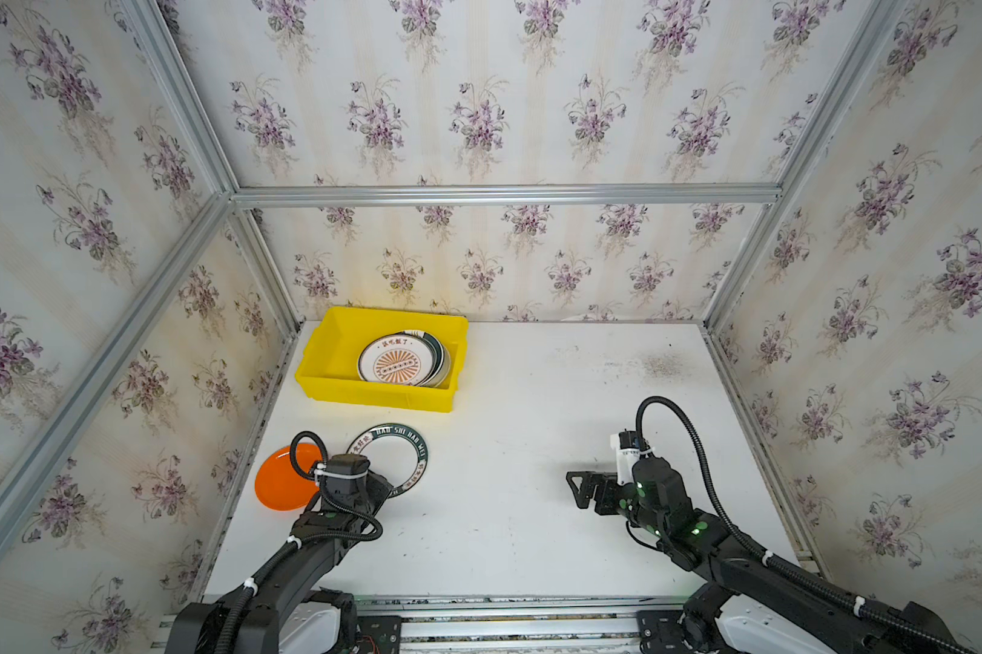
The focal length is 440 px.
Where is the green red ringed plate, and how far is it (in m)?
(439, 371), 1.067 m
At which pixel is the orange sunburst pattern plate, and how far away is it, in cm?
(399, 359), 108.0 cm
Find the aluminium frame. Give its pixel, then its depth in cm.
(43, 459), 53.1 cm
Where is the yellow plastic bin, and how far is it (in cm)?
(333, 349), 116.7 cm
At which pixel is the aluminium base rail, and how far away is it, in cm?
(436, 637), 75.5 cm
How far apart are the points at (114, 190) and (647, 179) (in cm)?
100.4
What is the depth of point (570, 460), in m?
0.97
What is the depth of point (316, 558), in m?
0.56
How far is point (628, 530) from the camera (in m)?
0.75
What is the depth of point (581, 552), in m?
0.84
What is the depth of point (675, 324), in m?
1.27
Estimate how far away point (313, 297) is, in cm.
121.5
